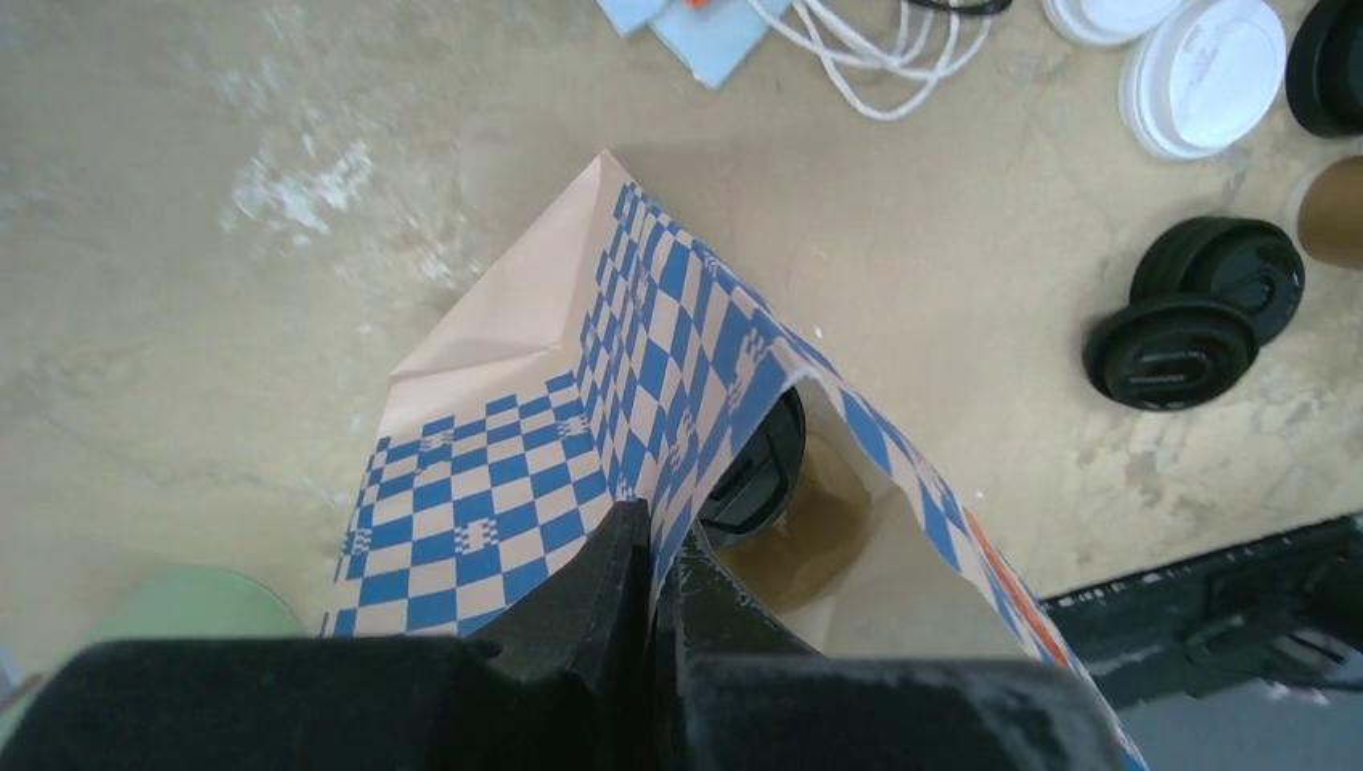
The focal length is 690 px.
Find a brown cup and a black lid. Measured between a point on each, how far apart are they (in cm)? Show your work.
Brown cup: at (1326, 199), depth ≈ 41.0 cm
Black lid: at (1170, 352), depth ≈ 40.3 cm
Difference across the image ≈ 13.5 cm
Depth difference = 41.0 - 40.3 = 0.7 cm
Distance = √(difference across the image² + depth difference²) = √(13.5² + 0.7²) = 13.5 cm
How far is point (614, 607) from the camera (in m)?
0.09
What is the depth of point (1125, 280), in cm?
43.2
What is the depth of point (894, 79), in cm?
37.1
